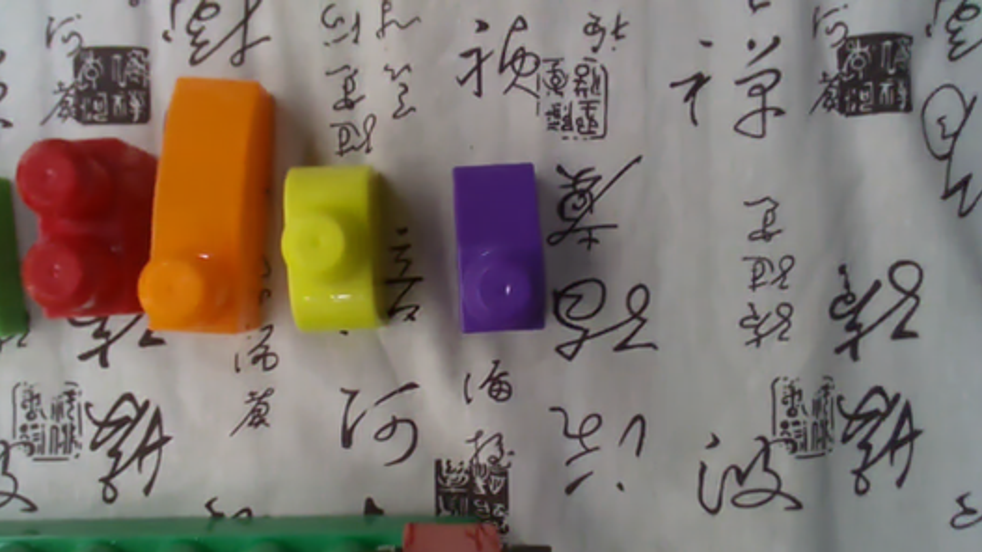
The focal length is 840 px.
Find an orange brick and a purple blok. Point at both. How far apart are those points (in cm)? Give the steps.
Orange brick: at (202, 276), depth: about 28.0 cm
Purple blok: at (500, 239), depth: about 30.0 cm
Difference across the image: about 10.1 cm
Depth difference = 30.0 - 28.0 = 2.0 cm
Distance = sqrt(difference across the image^2 + depth difference^2) = sqrt(10.1^2 + 2.0^2) = 10.3 cm
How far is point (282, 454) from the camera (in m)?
0.336
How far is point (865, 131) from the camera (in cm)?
32.9
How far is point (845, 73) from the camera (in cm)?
32.9
